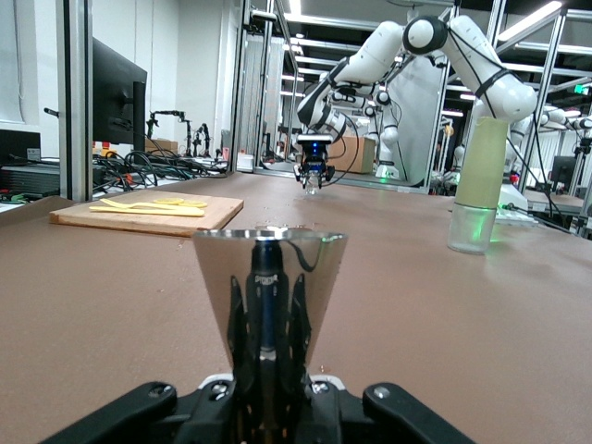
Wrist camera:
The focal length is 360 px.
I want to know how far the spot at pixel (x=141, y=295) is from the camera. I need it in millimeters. 324 millimetres
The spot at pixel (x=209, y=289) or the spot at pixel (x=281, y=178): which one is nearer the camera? the spot at pixel (x=209, y=289)
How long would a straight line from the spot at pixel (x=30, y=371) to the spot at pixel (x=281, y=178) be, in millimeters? 1602 millimetres
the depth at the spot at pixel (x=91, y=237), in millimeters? 481 millimetres
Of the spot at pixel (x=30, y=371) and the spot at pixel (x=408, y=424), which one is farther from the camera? the spot at pixel (x=30, y=371)
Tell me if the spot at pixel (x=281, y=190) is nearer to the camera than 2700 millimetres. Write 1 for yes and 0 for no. 1
